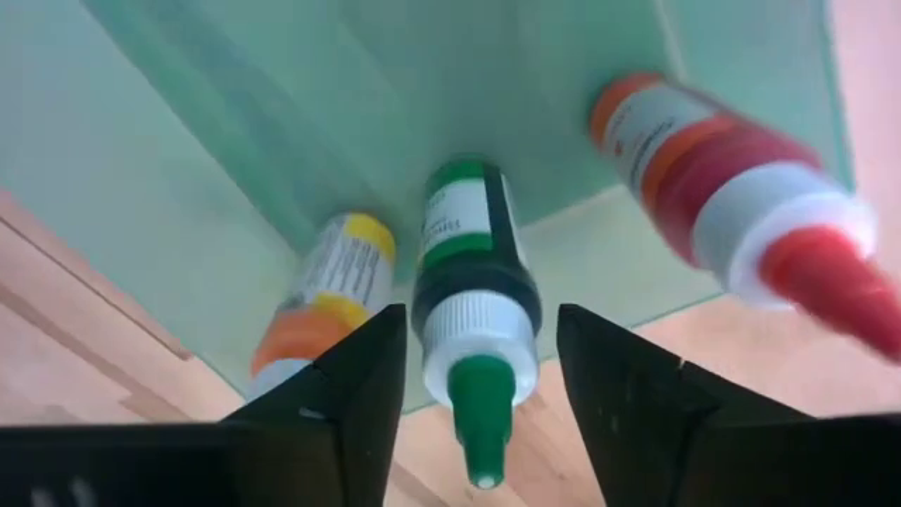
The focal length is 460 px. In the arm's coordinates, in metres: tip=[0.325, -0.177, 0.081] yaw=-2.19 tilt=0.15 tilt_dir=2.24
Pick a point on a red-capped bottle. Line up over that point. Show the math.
Red-capped bottle: pixel (732, 197)
Going straight down, the gripper lands at: (494, 331)
Error right in the picture: about 0.046 m
Error up in the picture: about 0.035 m
Picture right, in the arm's axes = (cos(yaw), sin(yaw)) = (cos(-2.19), sin(-2.19)) = (-0.580, -0.814)
Picture up, in the arm's axes = (-sin(yaw), cos(yaw)) = (0.814, -0.580)
Move = error right * picture right + error up * picture up = 0.046 * (-0.580, -0.814) + 0.035 * (0.814, -0.580) = (0.002, -0.058) m
Target = tip + move = (0.325, -0.177) + (0.002, -0.058) = (0.327, -0.235) m
Length of the move = sqrt(0.002^2 + (-0.058)^2) = 0.058 m
Lined up before moving (within 0.02 m)? 0.058 >= 0.02, so no
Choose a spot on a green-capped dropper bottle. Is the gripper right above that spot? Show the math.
Green-capped dropper bottle: pixel (473, 304)
Going straight down, the gripper lands at: (494, 331)
Error right in the picture: about -0.005 m
Error up in the picture: about 0.012 m
Picture right, in the arm's axes = (cos(yaw), sin(yaw)) = (cos(-2.19), sin(-2.19)) = (-0.580, -0.814)
Picture up, in the arm's axes = (-sin(yaw), cos(yaw)) = (0.814, -0.580)
Move = error right * picture right + error up * picture up = -0.005 * (-0.580, -0.814) + 0.012 * (0.814, -0.580) = (0.013, -0.003) m
Target = tip + move = (0.325, -0.177) + (0.013, -0.003) = (0.338, -0.180) m
Length of the move = sqrt(0.013^2 + (-0.003)^2) = 0.013 m
Lined up (within 0.02 m)? 0.013 < 0.02, so yes
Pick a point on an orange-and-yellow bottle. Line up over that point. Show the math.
Orange-and-yellow bottle: pixel (317, 304)
Going straight down, the gripper lands at: (494, 331)
Error right in the picture: about -0.051 m
Error up in the picture: about -0.009 m, ignoring height (the point only appears above the landing spot because of the viewpoint)
Picture right, in the arm's axes = (cos(yaw), sin(yaw)) = (cos(-2.19), sin(-2.19)) = (-0.580, -0.814)
Picture up, in the arm's axes = (-sin(yaw), cos(yaw)) = (0.814, -0.580)
Move = error right * picture right + error up * picture up = -0.051 * (-0.580, -0.814) + (-0.009) * (0.814, -0.580) = (0.022, 0.047) m
Target = tip + move = (0.325, -0.177) + (0.022, 0.047) = (0.347, -0.130) m
Length of the move = sqrt(0.022^2 + 0.047^2) = 0.052 m
Lined up before moving (within 0.02 m)? 0.052 >= 0.02, so no
